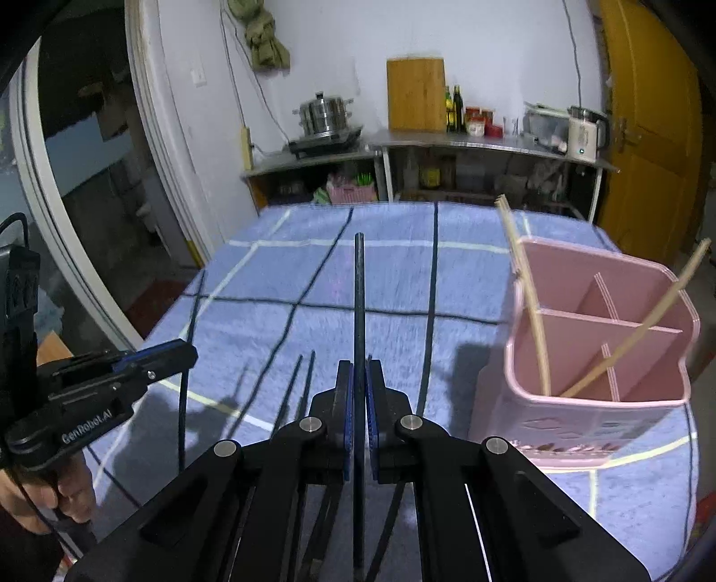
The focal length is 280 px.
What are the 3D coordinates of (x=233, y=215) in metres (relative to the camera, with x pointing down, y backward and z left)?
(-0.438, -1.259, 0.617)

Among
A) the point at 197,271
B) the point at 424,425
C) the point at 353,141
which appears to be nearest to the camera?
the point at 424,425

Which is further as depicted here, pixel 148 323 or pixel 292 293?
pixel 148 323

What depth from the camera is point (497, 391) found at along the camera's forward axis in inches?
5.36

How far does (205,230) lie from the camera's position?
116.7cm

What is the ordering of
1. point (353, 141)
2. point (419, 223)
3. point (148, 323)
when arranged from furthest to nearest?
point (148, 323)
point (353, 141)
point (419, 223)

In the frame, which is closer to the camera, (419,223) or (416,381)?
(416,381)

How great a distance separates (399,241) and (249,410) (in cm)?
32.0

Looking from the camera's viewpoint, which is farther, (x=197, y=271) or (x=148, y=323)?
(x=197, y=271)

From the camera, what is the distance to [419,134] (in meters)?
1.14

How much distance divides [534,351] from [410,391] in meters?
0.13

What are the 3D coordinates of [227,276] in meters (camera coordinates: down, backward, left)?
(-0.043, -0.432, 0.218)

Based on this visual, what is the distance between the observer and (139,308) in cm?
167.5

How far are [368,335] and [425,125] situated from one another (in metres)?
1.37

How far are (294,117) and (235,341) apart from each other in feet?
5.23

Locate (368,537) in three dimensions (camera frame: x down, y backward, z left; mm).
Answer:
(170, -145, -9)

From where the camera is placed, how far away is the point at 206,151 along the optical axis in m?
0.99

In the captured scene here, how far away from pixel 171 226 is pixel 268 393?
6.185 feet

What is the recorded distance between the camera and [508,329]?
131mm

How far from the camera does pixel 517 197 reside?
3.829 feet

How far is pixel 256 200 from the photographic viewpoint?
53.55 inches

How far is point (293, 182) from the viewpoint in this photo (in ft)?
4.46

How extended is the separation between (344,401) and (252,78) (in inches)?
68.12
